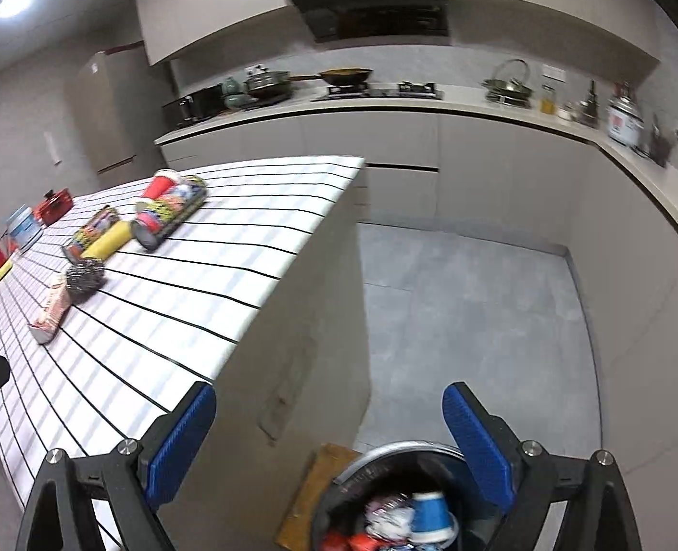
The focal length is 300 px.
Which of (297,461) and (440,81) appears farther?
(440,81)

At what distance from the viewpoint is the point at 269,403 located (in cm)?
34.7

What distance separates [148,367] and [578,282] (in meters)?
1.822

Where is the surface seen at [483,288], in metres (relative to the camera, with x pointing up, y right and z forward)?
(-0.054, 0.733, 1.379)

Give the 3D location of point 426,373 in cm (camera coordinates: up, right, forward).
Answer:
(-38.1, 35.0, 109.2)

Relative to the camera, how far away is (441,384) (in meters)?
1.041

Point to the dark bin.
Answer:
[397, 455]

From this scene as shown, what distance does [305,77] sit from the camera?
1458 mm

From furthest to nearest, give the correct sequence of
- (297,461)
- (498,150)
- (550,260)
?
(550,260) → (498,150) → (297,461)

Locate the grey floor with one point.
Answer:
(459, 307)

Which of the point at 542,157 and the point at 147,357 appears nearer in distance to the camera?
the point at 147,357

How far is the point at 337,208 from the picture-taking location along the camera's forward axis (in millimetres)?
411

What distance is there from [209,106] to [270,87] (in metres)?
0.605

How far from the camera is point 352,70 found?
1.503 metres

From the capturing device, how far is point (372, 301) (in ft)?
4.629

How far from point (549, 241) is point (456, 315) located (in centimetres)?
85.9

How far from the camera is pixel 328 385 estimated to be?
566 millimetres

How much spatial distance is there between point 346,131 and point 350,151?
125mm

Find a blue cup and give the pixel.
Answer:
[431,514]

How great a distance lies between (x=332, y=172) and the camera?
0.449 m
